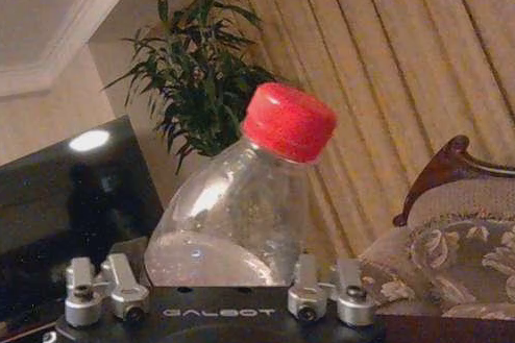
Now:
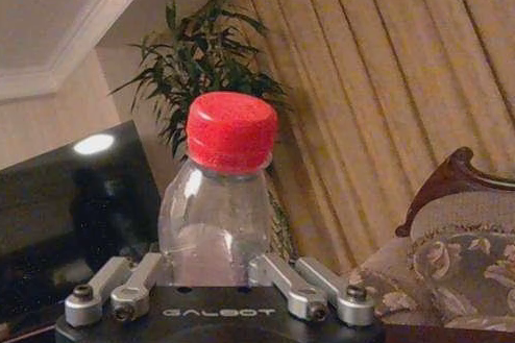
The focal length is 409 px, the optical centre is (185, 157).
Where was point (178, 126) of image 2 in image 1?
[173, 120]
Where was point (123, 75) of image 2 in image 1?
[116, 70]
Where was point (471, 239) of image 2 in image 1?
[469, 227]
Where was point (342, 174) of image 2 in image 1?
[338, 165]
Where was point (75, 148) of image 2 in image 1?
[71, 145]
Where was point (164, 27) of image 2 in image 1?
[156, 20]
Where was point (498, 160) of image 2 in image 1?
[494, 147]
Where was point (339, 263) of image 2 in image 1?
[337, 254]
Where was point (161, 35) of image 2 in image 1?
[153, 29]
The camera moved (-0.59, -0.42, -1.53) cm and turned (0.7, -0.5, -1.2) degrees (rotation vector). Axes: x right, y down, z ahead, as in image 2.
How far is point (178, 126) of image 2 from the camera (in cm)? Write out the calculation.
In image 1: (173, 120)
Lens distortion: small
Without the rotation = (173, 120) rotated by (-0.7, 0.5, 1.2) degrees = (177, 125)
Shift in x = 177 − 178 = -1 px, too small to triangulate
Depth ≈ 236.1 cm
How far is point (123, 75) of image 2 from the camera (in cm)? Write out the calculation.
In image 1: (116, 70)
Lens distortion: small
Without the rotation = (116, 70) rotated by (-0.7, 0.5, 1.2) degrees = (122, 74)
Shift in x = 122 − 123 = -1 px, too small to triangulate
Depth ≈ 300.4 cm
